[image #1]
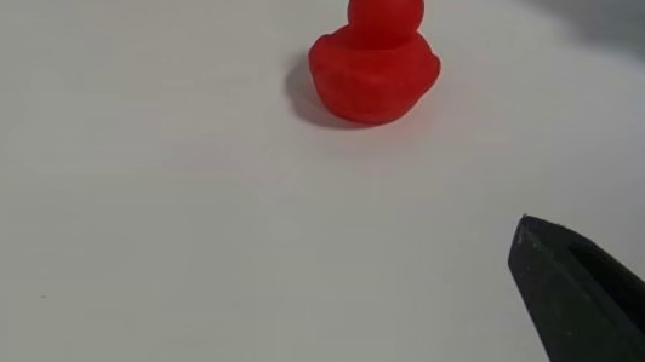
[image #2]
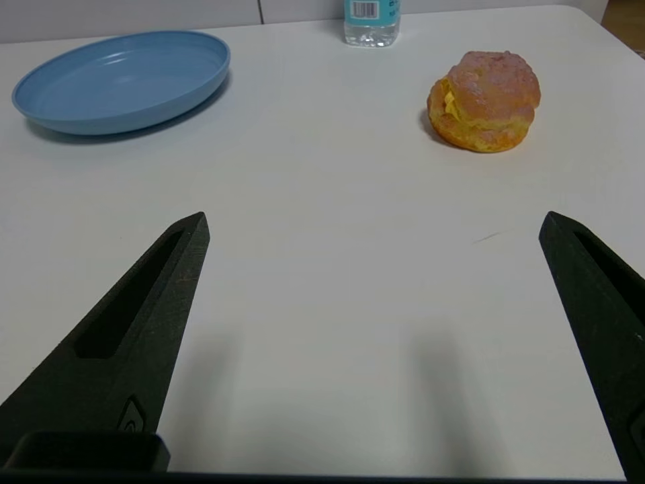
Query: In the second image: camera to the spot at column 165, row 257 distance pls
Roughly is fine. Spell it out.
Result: four inches
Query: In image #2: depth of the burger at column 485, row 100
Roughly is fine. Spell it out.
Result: twelve inches
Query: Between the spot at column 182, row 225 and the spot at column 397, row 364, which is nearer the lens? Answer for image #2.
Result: the spot at column 182, row 225
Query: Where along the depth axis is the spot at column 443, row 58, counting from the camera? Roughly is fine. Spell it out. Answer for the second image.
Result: eighteen inches
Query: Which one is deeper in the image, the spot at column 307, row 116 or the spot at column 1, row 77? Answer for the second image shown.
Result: the spot at column 1, row 77
